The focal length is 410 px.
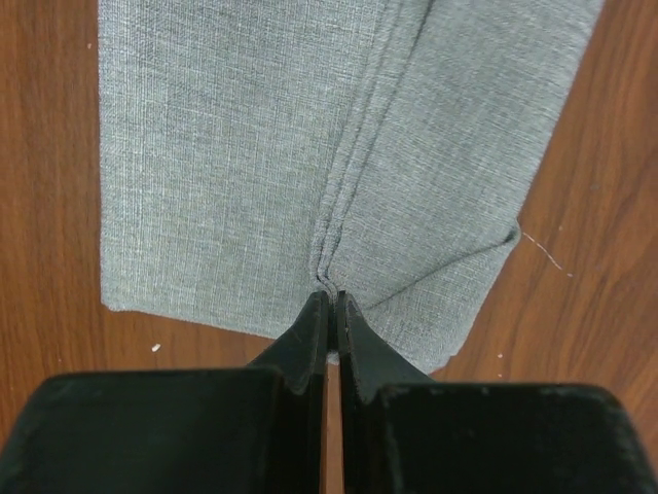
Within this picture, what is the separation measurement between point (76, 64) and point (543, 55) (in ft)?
0.598

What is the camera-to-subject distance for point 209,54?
15.6 cm

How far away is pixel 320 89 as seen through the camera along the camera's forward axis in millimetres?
161

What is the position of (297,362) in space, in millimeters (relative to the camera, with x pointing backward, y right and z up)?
(-83, -8, -22)

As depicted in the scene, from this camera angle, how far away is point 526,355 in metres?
0.207

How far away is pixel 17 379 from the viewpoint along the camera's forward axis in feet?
0.688

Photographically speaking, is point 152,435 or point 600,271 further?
point 600,271

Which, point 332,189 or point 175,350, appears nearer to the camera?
point 332,189

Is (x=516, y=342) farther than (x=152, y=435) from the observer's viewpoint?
Yes

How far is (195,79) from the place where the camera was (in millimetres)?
159

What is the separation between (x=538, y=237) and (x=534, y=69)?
2.93 inches

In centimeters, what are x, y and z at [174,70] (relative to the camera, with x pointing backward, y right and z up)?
(-15.8, -6.4, 7.2)

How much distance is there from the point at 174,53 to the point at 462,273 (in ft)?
0.482

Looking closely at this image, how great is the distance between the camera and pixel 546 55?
0.147 meters

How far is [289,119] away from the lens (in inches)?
6.48

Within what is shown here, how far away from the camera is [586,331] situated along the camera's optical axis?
0.665 ft

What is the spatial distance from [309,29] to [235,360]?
156mm

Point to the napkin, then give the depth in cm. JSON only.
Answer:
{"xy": [217, 154], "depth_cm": 16.9}
